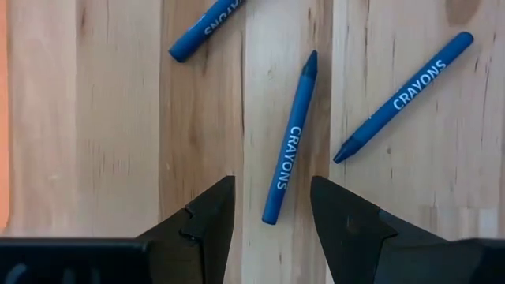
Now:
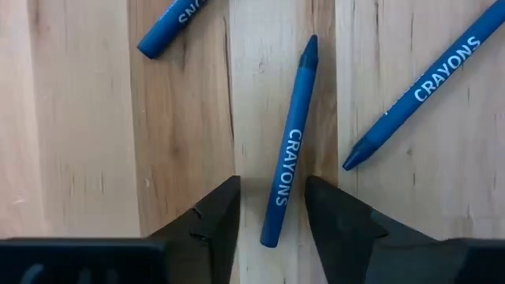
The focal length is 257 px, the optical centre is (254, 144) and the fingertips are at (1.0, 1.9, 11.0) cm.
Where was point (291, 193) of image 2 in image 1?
[290, 179]
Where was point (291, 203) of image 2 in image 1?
[290, 187]
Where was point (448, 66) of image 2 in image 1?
[420, 82]
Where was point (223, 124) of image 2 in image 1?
[236, 120]
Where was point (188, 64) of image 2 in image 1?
[209, 68]
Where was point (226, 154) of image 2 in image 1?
[236, 145]
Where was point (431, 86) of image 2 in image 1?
[406, 97]
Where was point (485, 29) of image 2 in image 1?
[450, 55]
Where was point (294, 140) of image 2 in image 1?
[295, 135]
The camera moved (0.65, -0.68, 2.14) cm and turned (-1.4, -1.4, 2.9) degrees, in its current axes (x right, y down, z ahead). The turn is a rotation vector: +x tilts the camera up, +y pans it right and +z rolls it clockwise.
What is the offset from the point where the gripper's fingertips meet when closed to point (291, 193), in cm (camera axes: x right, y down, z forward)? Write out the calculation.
Same point in image 1: (290, 179)
Lens distortion: small
Corrected for the turn = (290, 179) rotated by (1.4, 1.4, -2.9) degrees = (298, 171)
Disparity in y = 171 - 193 = -22 px
Pixels from centre = 171 - 144 = 27 px
Depth = (focal length · move down - pixels from centre · move ahead) / disparity = (257 · (-0.68) - 27 · 2.14) / (-22) = (-174.76 - 57.78) / (-22) = -232.54 / (-22) = 10.6 cm
Right of the camera = (x - centre x) · depth / focal length = (291 - 254) · 10.6 / 257 = 1.5 cm
Down from the camera = (y - centre y) · depth / focal length = (193 - 144) · 10.6 / 257 = 2.0 cm
From the fingertips = (right, down, depth) - fingertips = (1.5, 2.0, 10.6) - (1.0, 1.9, 11.0) = (0.5, 0.1, -0.4) cm
Between the fingers? yes
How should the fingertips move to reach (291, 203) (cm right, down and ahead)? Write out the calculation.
Same point in image 1: (290, 187)
Lens distortion: small
Corrected for the turn = (290, 187) rotated by (1.4, 1.4, -2.9) degrees = (298, 179)
Disparity in y = 179 - 203 = -24 px
Pixels from centre = 179 - 144 = 35 px
Depth = (focal length · move down - pixels from centre · move ahead) / disparity = (257 · (-0.68) - 35 · 2.14) / (-24) = (-174.76 - 74.9) / (-24) = -249.66 / (-24) = 10.4 cm
Right of the camera = (x - centre x) · depth / focal length = (291 - 254) · 10.4 / 257 = 1.5 cm
Down from the camera = (y - centre y) · depth / focal length = (203 - 144) · 10.4 / 257 = 2.4 cm
From the fingertips = (right, down, depth) - fingertips = (1.5, 2.4, 10.4) - (1.0, 1.9, 11.0) = (0.5, 0.5, -0.6) cm
Between the fingers? yes
